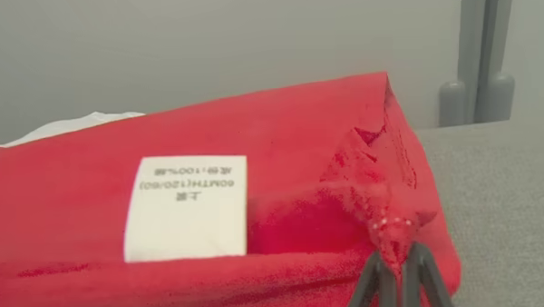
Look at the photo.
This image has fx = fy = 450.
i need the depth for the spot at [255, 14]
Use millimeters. Approx. 586 millimetres
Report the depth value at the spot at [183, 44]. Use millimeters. Approx. 626 millimetres
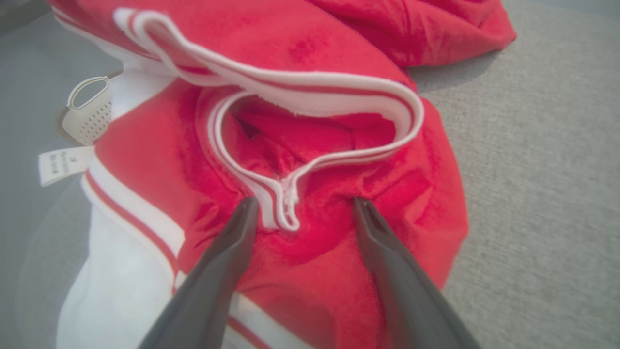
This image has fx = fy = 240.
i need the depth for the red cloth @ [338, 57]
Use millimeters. Approx. 88 millimetres
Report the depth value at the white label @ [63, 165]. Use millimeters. Approx. 113 millimetres
